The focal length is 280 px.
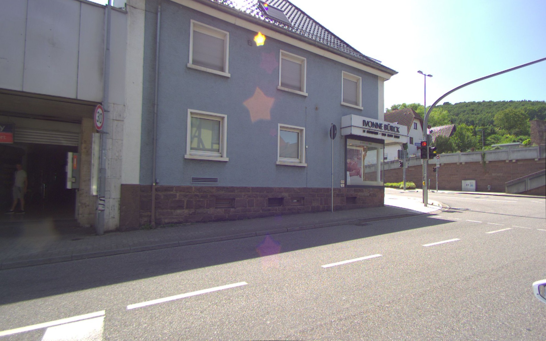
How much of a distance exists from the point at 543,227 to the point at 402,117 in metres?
46.5

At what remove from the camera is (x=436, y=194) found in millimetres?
23129

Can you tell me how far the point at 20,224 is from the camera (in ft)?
24.5

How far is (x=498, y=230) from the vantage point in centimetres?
782

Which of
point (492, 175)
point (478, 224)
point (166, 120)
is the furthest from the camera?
point (492, 175)

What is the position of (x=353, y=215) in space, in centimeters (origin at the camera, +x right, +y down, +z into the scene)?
(279, 148, 992)

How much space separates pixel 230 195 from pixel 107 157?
3.67 metres

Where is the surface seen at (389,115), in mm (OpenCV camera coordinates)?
(21850, -10409, 53331)

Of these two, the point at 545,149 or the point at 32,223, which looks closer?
the point at 32,223

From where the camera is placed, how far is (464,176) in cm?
3559

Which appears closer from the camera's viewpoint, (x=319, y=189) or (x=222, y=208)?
(x=222, y=208)

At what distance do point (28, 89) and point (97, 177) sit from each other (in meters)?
2.44

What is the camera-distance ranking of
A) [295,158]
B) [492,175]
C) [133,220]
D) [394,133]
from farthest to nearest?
[492,175], [394,133], [295,158], [133,220]

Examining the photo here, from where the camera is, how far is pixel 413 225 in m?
8.75

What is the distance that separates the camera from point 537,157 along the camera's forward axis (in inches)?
1175

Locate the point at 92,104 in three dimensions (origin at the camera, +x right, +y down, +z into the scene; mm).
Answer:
(-4899, -1760, 7509)

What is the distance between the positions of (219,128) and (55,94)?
4.34m

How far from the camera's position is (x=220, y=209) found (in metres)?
9.06

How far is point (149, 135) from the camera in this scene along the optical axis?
7973mm

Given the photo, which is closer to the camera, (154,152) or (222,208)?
(154,152)

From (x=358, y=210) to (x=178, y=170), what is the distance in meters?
7.14

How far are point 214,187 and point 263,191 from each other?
6.05ft

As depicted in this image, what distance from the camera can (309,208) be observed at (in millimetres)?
11142
